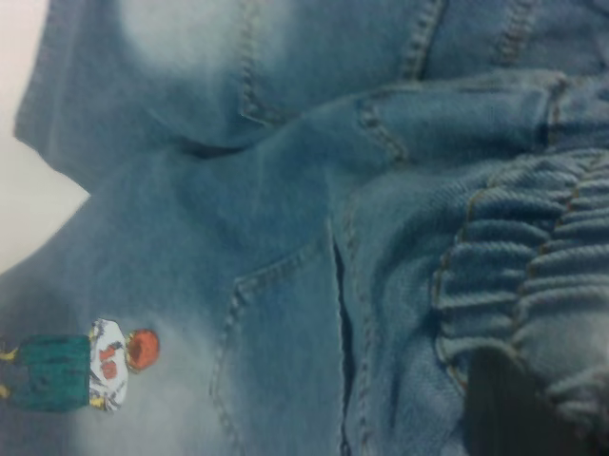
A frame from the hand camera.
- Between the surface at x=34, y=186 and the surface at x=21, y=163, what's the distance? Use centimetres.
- 3 cm
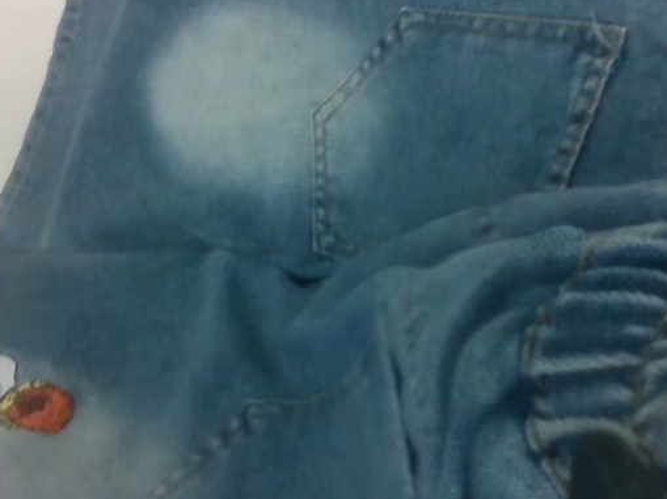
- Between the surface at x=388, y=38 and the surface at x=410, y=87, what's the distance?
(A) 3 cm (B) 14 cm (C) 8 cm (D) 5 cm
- (A)
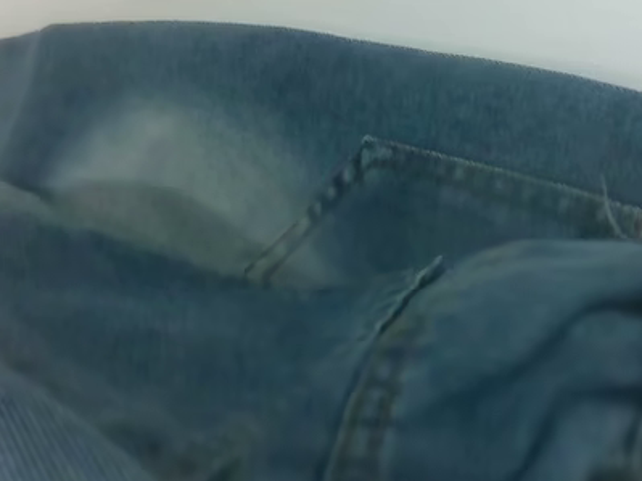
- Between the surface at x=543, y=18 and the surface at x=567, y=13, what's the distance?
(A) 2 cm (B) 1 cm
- (B)
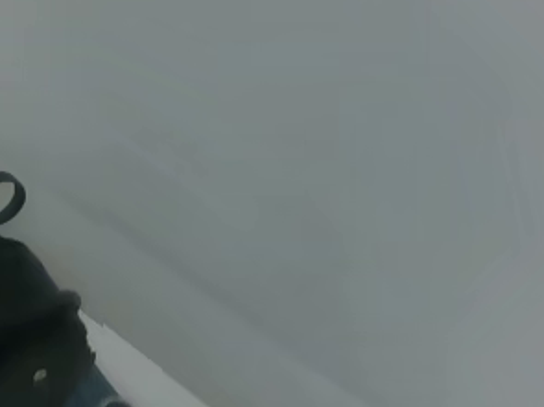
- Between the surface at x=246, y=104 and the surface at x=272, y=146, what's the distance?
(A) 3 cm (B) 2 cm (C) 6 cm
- (A)
